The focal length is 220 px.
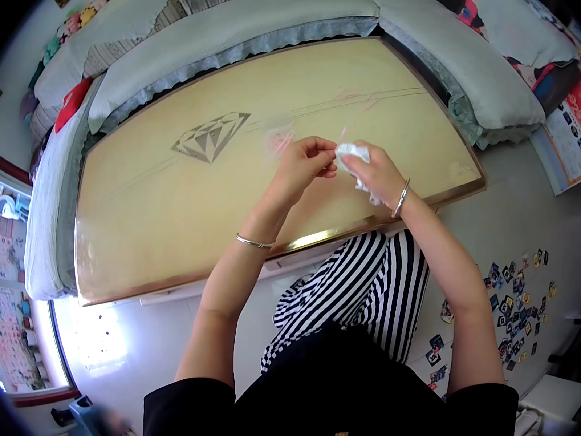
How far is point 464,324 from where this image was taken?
0.223m

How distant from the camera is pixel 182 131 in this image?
21.20 inches

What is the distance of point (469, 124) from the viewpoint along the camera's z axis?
0.645 meters

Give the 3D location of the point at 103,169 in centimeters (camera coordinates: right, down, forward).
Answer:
(-64.6, -17.1, 55.0)

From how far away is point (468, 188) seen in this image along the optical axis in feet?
1.311

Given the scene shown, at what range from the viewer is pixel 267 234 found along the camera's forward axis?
31.9 centimetres

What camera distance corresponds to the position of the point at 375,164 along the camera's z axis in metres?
0.285

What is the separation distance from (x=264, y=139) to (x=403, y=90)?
40.4 cm

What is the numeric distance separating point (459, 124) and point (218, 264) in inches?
37.77

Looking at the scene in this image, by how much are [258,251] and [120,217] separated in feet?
1.506

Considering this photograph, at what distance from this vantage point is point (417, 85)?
481 mm

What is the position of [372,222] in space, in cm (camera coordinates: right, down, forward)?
(18.3, 0.9, 47.8)

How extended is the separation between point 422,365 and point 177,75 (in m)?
1.838

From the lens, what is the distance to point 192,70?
2.996ft

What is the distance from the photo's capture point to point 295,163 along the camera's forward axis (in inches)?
12.00

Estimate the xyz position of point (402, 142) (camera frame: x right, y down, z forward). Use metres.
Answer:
(0.251, -0.172, 0.440)
